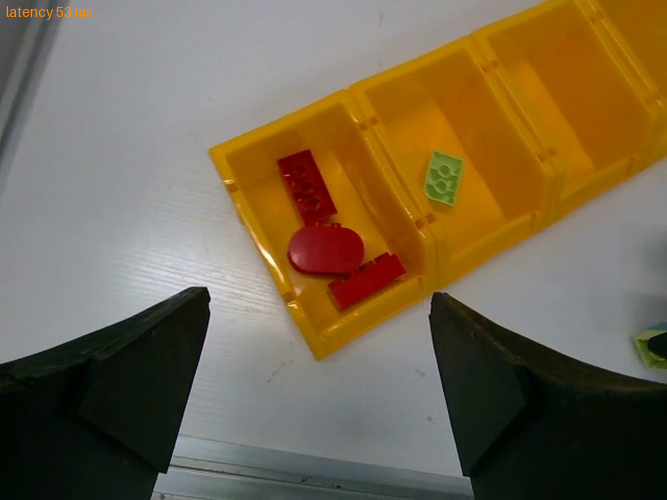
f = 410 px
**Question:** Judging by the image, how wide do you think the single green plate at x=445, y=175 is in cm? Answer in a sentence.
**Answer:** It measures about 3 cm.

